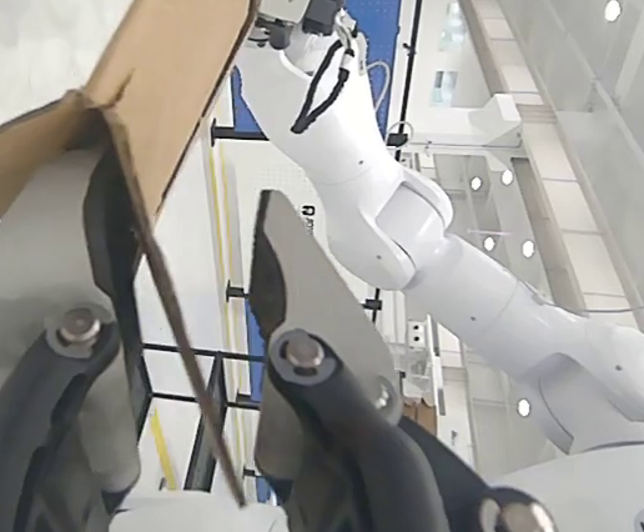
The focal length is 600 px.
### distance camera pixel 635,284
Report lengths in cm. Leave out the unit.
532.5

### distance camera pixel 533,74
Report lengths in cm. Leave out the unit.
617.8

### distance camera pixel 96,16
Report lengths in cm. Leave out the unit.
44.3

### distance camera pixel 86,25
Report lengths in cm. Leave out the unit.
42.6

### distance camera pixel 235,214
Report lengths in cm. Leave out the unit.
405.6

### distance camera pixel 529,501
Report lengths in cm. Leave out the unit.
8.0

